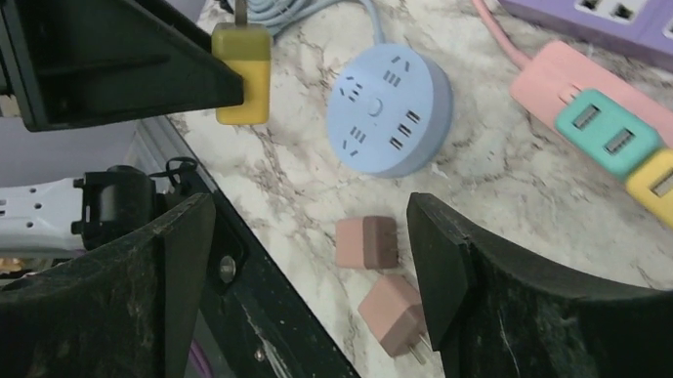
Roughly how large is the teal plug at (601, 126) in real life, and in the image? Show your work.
True size ≈ 4.0 cm
Endpoints: (571, 103), (644, 160)
Apparent size = √((644 - 571)² + (160 - 103)²) = 93 px
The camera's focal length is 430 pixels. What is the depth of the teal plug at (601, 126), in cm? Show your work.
Depth = focal length · true size / apparent size = 430 · 4.0 / 93 = 18.5 cm
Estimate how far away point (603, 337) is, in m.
0.051
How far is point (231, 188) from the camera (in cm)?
51.2
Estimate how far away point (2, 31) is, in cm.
15.3
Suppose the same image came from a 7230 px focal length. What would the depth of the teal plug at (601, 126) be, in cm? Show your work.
Depth = focal length · true size / apparent size = 7230 · 4.0 / 93 = 311.0 cm
